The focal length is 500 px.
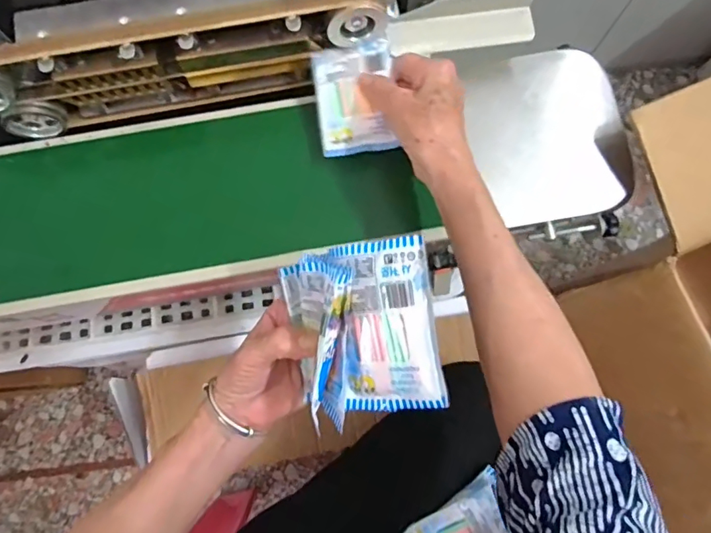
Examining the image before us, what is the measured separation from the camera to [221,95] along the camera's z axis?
0.46m

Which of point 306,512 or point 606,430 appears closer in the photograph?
point 606,430

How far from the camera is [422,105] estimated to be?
0.35 meters

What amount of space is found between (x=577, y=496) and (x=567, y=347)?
7.8cm

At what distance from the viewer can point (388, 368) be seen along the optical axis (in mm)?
301

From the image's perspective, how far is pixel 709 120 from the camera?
405mm

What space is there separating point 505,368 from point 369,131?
0.22 m

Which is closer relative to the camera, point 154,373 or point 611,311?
point 611,311

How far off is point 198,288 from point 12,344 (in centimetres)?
28.4

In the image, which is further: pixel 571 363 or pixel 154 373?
pixel 154 373

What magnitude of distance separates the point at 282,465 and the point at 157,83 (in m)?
0.62

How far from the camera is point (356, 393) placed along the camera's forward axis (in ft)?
1.04

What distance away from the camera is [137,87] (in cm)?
41.7

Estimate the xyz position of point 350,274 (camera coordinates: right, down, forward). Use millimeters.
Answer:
(-3, 5, 305)

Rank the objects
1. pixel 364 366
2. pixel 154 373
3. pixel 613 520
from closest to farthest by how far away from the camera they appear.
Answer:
pixel 613 520 → pixel 364 366 → pixel 154 373

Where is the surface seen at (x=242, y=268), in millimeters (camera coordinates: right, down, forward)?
(-99, 2, 437)

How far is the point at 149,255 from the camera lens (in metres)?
0.68

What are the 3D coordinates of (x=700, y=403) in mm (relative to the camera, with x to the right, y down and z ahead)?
(287, 114, 415)

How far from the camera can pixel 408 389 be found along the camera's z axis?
0.30m

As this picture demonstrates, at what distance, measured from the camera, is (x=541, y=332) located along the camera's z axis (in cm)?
28.9

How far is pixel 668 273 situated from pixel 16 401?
0.95 meters

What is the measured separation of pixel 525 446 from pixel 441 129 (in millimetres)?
207

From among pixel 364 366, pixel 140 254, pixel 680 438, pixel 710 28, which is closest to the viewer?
pixel 364 366
